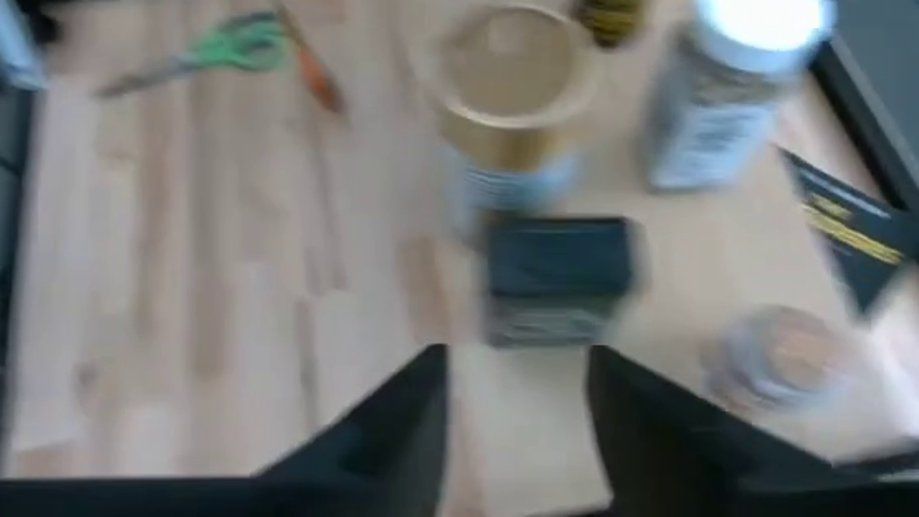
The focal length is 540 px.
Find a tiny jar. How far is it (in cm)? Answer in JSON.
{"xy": [746, 43], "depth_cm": 19.2}
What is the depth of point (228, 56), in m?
0.52
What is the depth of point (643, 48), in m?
0.32
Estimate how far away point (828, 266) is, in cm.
26.9
